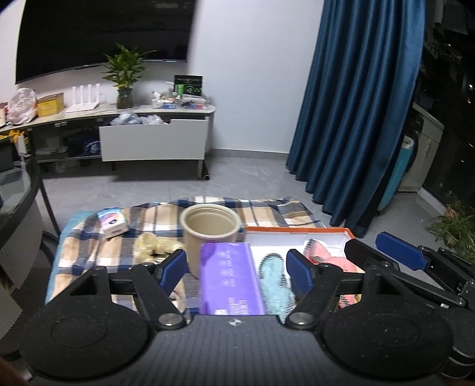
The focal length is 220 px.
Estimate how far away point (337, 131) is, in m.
1.167
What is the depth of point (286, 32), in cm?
118.9
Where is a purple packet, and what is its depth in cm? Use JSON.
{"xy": [228, 278], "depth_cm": 23.7}
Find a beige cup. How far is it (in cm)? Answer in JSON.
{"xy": [205, 223], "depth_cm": 34.4}
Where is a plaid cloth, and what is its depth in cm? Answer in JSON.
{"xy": [85, 249], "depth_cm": 32.8}
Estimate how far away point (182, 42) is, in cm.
108.3
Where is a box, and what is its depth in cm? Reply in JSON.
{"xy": [112, 220], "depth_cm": 37.0}
